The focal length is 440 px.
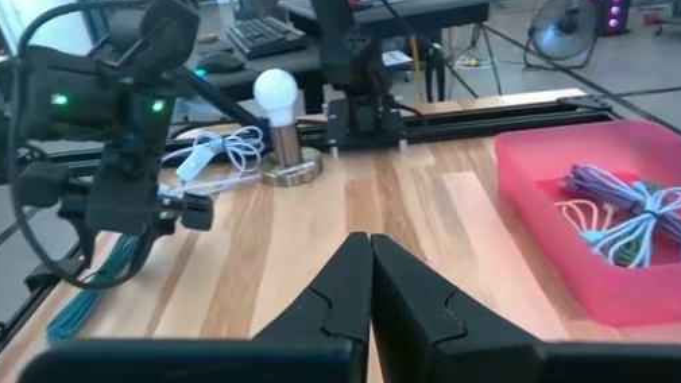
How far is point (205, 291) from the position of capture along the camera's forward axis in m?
0.44

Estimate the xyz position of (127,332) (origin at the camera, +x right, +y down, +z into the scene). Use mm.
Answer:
(-197, 130, 405)

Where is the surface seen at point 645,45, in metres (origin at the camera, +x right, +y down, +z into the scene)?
(2.772, -1.333, 4.000)

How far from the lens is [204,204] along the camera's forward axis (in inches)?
19.01

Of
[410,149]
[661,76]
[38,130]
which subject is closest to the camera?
[38,130]

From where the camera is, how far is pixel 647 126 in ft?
1.72

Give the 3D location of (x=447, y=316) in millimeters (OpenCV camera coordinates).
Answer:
(16, 19, 67)

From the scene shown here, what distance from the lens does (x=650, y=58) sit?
365.4 centimetres

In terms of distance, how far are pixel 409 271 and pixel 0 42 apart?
15.132 feet

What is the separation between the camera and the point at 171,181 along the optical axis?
655 millimetres

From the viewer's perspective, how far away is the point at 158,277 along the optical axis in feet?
1.55

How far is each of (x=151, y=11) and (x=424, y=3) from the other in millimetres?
789

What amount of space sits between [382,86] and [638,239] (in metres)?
0.39

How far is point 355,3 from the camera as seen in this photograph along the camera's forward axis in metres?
1.06

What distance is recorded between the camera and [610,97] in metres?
3.06

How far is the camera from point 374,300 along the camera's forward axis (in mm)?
88

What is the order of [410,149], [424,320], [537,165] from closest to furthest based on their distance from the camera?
[424,320] → [537,165] → [410,149]

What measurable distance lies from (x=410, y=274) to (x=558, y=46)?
13.665 feet

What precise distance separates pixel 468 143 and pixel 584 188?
0.20 meters

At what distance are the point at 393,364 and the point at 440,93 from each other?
1561mm

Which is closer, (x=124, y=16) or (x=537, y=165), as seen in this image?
(x=124, y=16)

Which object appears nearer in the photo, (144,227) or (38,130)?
(38,130)

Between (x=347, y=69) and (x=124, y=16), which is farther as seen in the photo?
(x=347, y=69)
